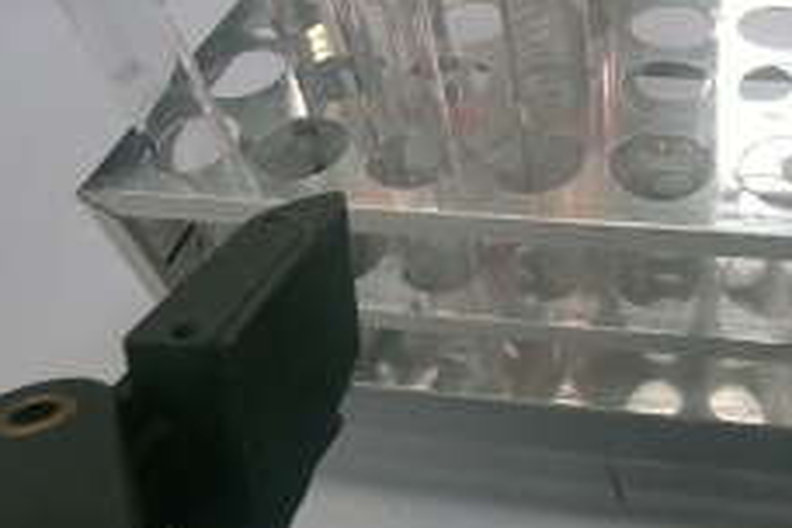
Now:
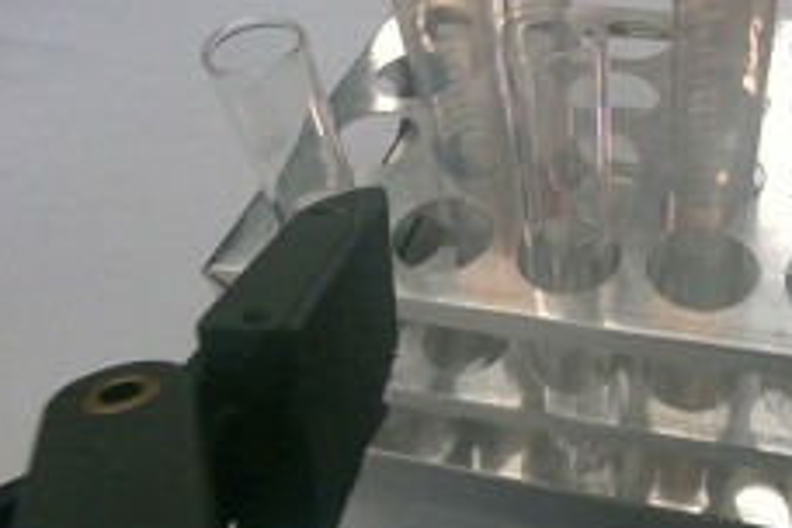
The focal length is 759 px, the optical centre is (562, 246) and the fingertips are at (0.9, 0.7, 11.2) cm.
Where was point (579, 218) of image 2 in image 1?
[426, 123]
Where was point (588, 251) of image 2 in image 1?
[436, 149]
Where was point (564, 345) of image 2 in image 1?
[434, 237]
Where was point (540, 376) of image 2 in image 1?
[416, 274]
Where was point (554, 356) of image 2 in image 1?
[418, 251]
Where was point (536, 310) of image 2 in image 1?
[395, 205]
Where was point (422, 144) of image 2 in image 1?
[286, 71]
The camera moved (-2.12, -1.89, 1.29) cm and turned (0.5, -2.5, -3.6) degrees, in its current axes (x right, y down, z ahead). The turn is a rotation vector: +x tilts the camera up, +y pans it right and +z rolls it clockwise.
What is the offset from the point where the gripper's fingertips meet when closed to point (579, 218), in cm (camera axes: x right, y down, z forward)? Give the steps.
Match in image 1: (426, 123)
Lens distortion: small
With the camera's turn undone = (426, 123) rotated by (-0.5, 2.5, 3.6) degrees = (468, 123)
Disparity in x = 468 − 579 = -111 px
Pixels from centre = 468 − 562 = -94 px
Depth = (focal length × move right − pixels from centre × move ahead) ÷ disparity = (759 × (-2.12) − (-94) × 1.29) ÷ (-111) = (-1609.08 − (-121.26)) ÷ (-111) = -1487.82 ÷ (-111) = 13.4 cm
Right of the camera = (x − centre x) × depth ÷ focal length = (579 − 562) × 13.4 ÷ 759 = 0.3 cm
Down from the camera = (y − centre y) × depth ÷ focal length = (218 − 246) × 13.4 ÷ 759 = -0.5 cm
Offset = (right, down, depth) − fingertips = (0.3, -0.5, 13.4) − (0.9, 0.7, 11.2) = (-0.6, -1.2, 2.2) cm
Is that point where the fingertips would close? no
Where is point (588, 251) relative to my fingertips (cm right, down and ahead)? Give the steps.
Match in image 1: (436, 149)
Lens distortion: small
With the camera's turn undone = (436, 149) rotated by (-0.5, 2.5, 3.6) degrees = (476, 150)
Disparity in x = 476 − 588 = -112 px
Pixels from centre = 476 − 562 = -86 px
Depth = (focal length × move right − pixels from centre × move ahead) ÷ disparity = (759 × (-2.12) − (-86) × 1.29) ÷ (-112) = (-1609.08 − (-110.94)) ÷ (-112) = -1498.14 ÷ (-112) = 13.4 cm
Right of the camera = (x − centre x) × depth ÷ focal length = (588 − 562) × 13.4 ÷ 759 = 0.5 cm
Down from the camera = (y − centre y) × depth ÷ focal length = (251 − 246) × 13.4 ÷ 759 = 0.1 cm
Offset = (right, down, depth) − fingertips = (0.5, 0.1, 13.4) − (0.9, 0.7, 11.2) = (-0.4, -0.6, 2.2) cm
Is that point where the fingertips would close? no
